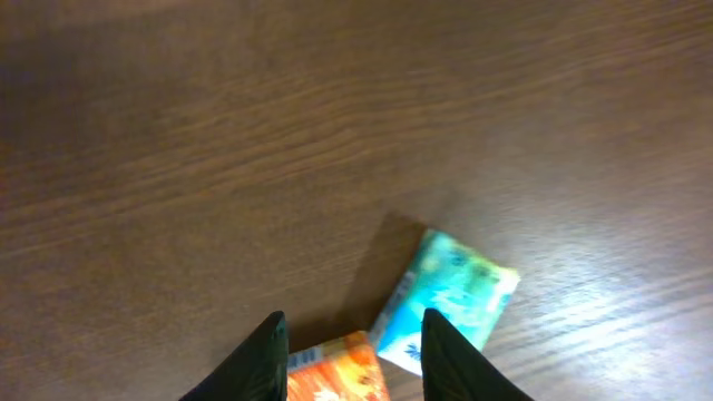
### Which ways, and how much each, should the gripper shift so its fingertips land on the orange box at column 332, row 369? Reply in plain English.
For the jaws to reach the orange box, they need to travel 0.5 inches to the left, 3.5 inches down and 2.4 inches forward.

